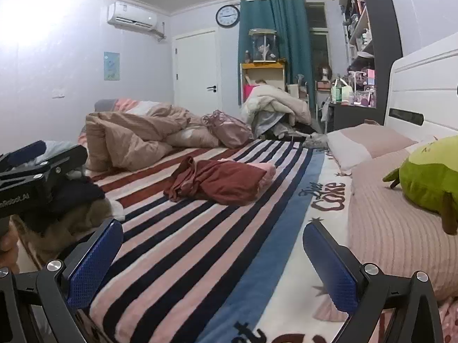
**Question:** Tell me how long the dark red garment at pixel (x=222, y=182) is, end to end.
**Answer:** 302 mm

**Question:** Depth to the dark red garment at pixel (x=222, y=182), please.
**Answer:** 674 mm

